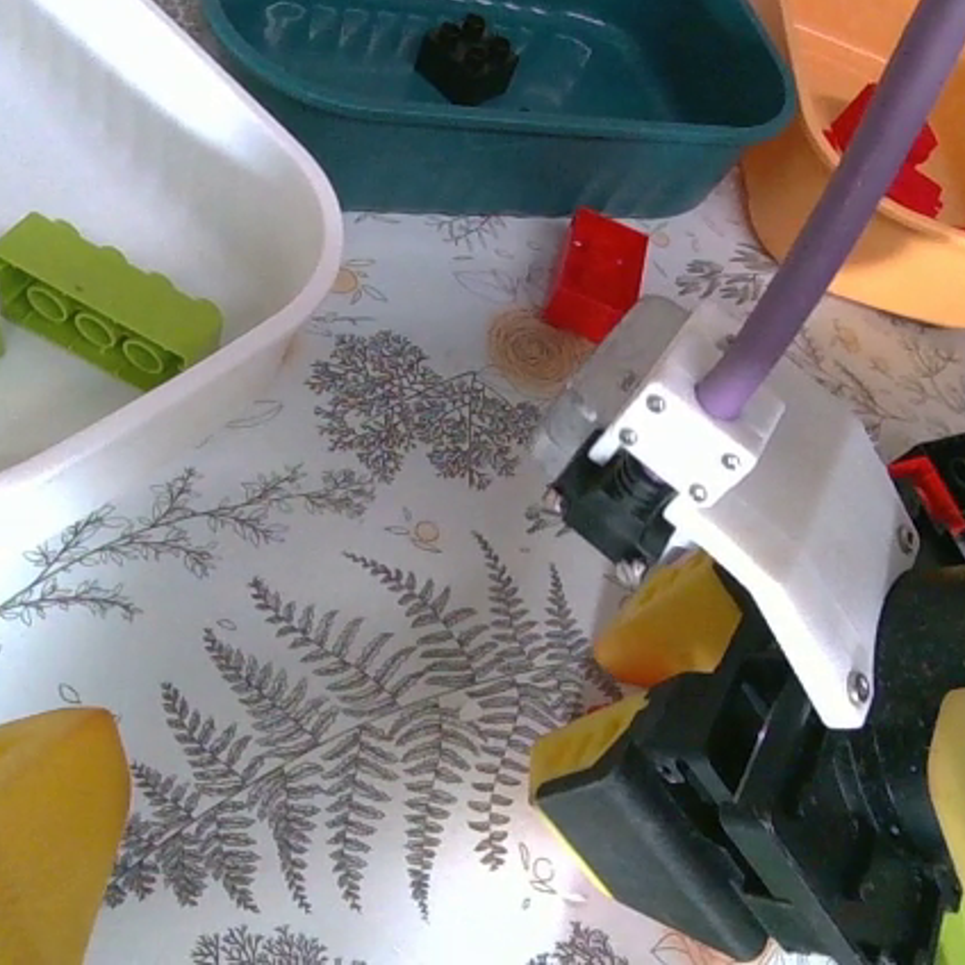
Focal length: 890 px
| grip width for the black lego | 0.04 m |
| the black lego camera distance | 0.38 m |
